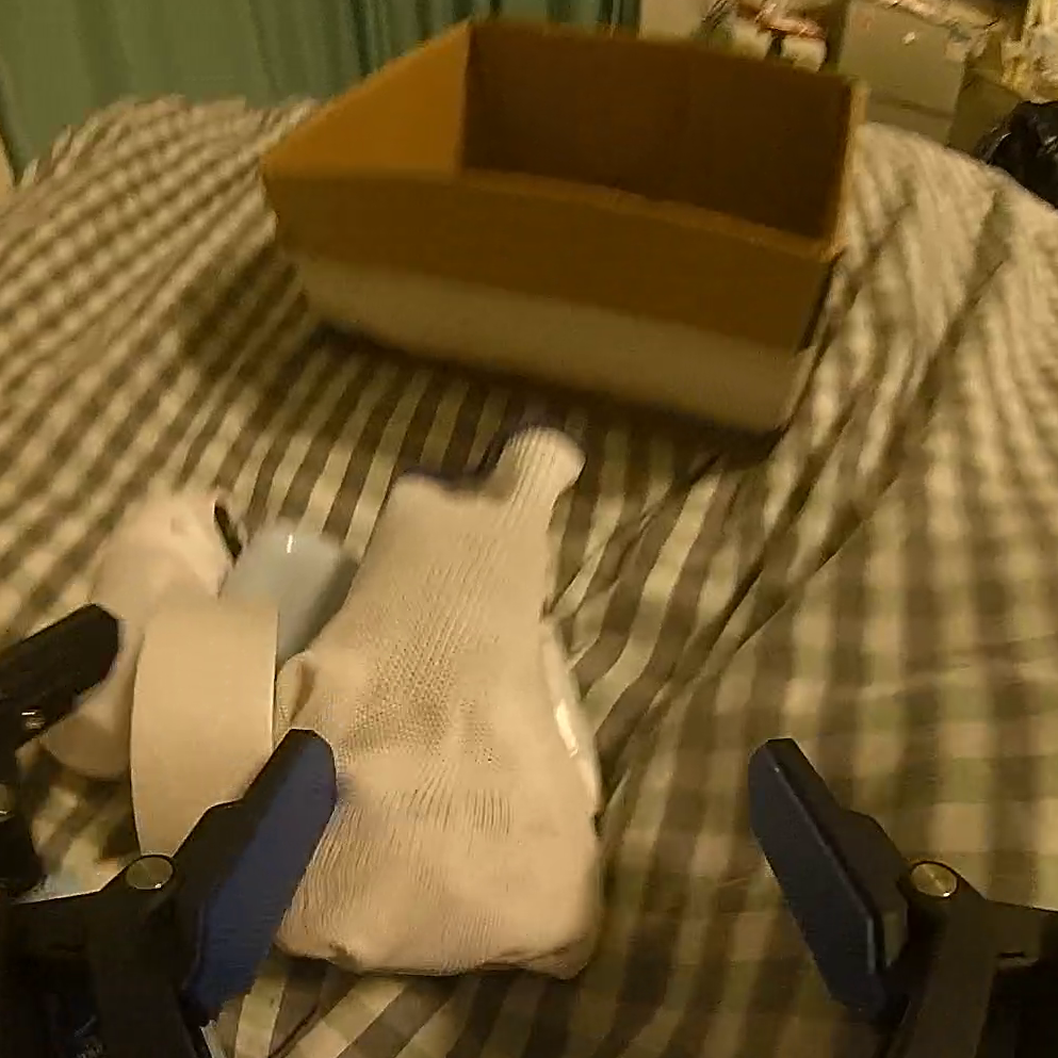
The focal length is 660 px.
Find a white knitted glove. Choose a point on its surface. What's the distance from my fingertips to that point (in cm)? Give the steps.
Where the fingertips would meet: at (548, 748), depth ≈ 12.9 cm
White knitted glove: at (457, 855), depth ≈ 10.3 cm
Forward = object depth - fingertip depth = 10.3 - 12.9 = -2.6 cm
Right of the fingertips ≈ -1.5 cm
Down from the fingertips ≈ 1.2 cm
Total distance = √(forward² + right² + down²) = √((-2.6)² + (-1.5)² + 1.2²) = 3.2 cm
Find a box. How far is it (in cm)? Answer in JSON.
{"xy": [611, 214], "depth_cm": 17.8}
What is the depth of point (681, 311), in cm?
20.2
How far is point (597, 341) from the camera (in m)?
0.228
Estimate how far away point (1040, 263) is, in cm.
28.6
